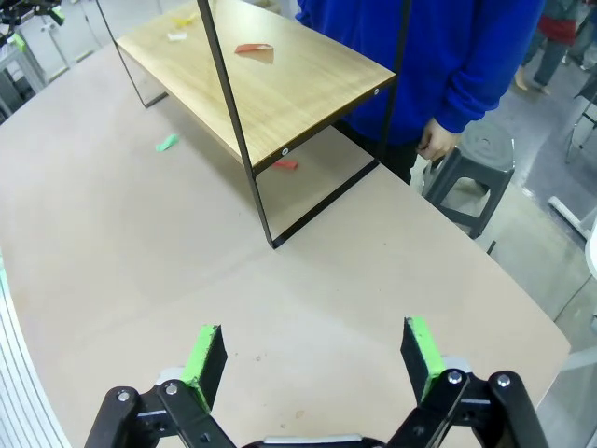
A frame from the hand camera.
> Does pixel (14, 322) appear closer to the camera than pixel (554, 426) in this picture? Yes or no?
yes
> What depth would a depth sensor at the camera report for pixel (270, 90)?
about 13.0 in
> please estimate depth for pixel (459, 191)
about 56.3 in
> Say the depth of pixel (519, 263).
about 48.9 in
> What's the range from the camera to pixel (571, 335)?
about 42.4 in
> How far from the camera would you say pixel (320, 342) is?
about 14.6 in
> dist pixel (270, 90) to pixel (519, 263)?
about 54.1 in
